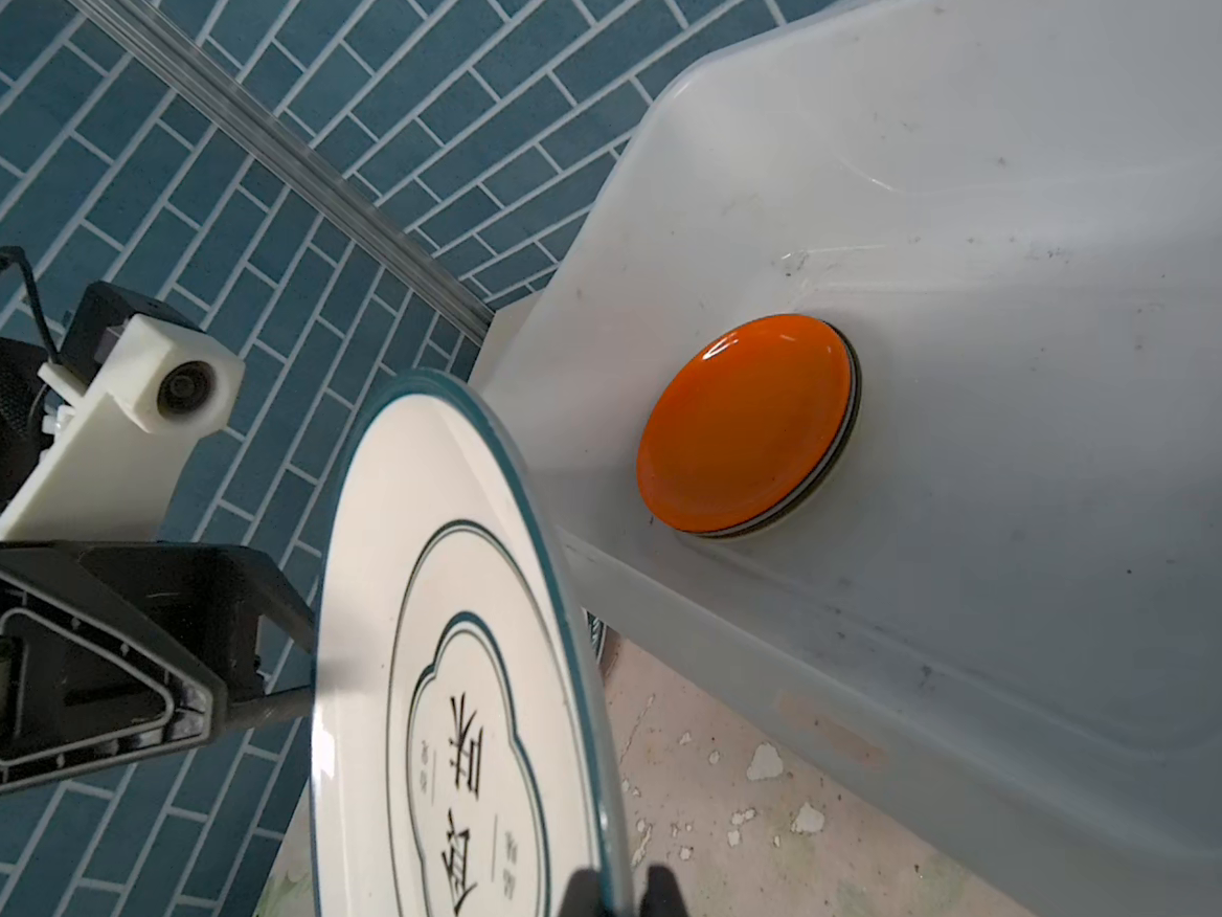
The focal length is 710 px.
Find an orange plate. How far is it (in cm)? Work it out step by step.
Position in the image: (746, 421)
Edges: (654, 515), (837, 331)
Size in pixels = √((837 − 654)² + (515 − 331)²) = 260 px
Actual size ≈ 15.2 cm
Distance from the camera = focal length × actual size / size in pixels = 710 × 15.2 / 260 = 41.5 cm
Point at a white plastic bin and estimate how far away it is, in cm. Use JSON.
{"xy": [1172, 189], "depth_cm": 34.1}
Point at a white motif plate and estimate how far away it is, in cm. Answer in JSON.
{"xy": [467, 800], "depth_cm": 16.1}
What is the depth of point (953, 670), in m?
0.323
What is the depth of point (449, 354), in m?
0.893
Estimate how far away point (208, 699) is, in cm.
18.6
